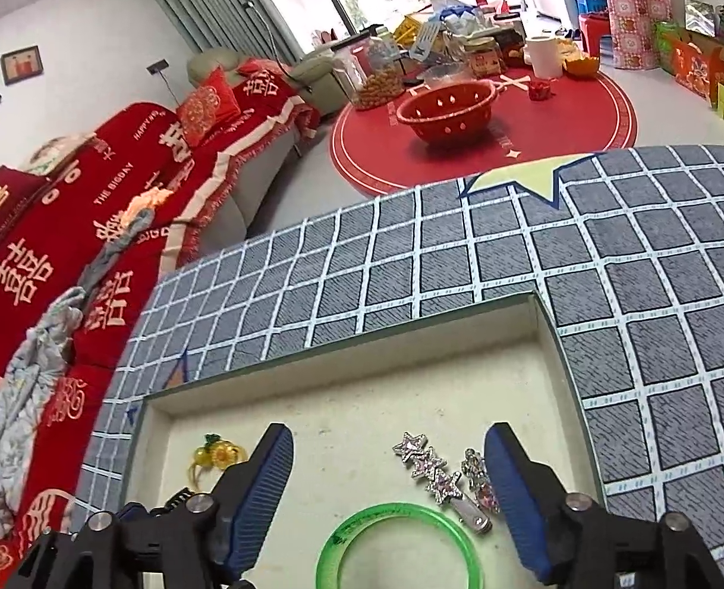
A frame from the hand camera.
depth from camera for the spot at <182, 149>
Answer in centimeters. It's about 177.2 centimeters away.
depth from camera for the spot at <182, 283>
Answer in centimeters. It's about 41.8 centimeters away.
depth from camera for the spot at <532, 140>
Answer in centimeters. It's about 50.3 centimeters away.
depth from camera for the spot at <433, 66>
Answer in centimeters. It's about 86.6 centimeters away.
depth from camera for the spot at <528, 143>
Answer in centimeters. It's about 50.2 centimeters away.
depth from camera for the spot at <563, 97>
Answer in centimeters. It's about 56.4 centimeters away.
